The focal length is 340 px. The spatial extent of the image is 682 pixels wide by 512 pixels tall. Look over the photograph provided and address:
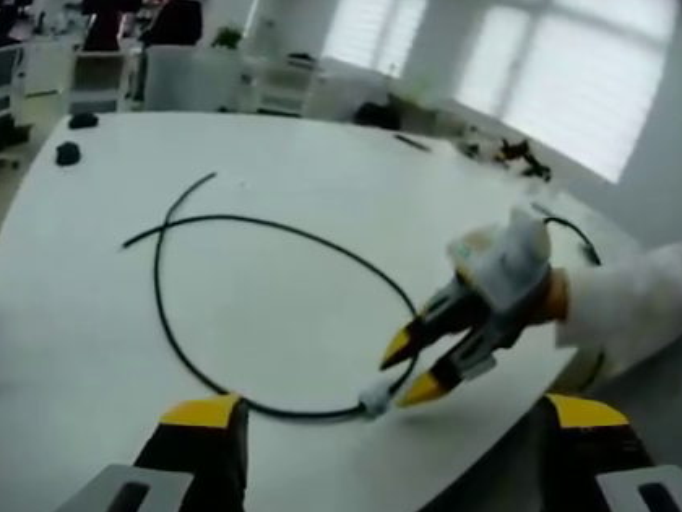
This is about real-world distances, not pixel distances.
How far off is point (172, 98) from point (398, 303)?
124.8 cm

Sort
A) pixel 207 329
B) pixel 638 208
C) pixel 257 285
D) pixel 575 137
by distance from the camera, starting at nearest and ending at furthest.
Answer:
1. pixel 207 329
2. pixel 257 285
3. pixel 638 208
4. pixel 575 137

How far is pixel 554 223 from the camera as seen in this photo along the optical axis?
42.08 inches

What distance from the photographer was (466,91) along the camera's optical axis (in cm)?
257.8

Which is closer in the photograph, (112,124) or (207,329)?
(207,329)

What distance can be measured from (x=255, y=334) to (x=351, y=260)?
21.8 centimetres

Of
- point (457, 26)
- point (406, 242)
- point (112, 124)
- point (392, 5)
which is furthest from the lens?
point (392, 5)

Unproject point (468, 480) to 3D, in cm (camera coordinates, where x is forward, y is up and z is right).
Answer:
(27.3, -22.7, 11.8)

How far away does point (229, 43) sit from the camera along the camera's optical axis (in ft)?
9.33

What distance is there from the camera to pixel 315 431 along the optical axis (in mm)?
285

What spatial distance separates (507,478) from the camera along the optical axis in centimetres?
26.1

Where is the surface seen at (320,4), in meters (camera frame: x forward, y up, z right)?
(3.833, 3.456, -0.416)

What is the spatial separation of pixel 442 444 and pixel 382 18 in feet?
13.05

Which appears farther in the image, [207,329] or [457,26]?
[457,26]

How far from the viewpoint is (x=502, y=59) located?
7.353ft

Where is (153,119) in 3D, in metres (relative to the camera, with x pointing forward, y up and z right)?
(0.880, 0.403, -0.588)

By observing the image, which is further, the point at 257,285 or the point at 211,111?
the point at 211,111

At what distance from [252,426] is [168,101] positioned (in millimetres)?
1328

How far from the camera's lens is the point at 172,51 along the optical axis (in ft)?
3.52

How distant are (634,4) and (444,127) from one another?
1893 mm

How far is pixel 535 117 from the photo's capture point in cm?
216.6

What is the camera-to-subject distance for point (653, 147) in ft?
4.89

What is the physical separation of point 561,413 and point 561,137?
264.9cm
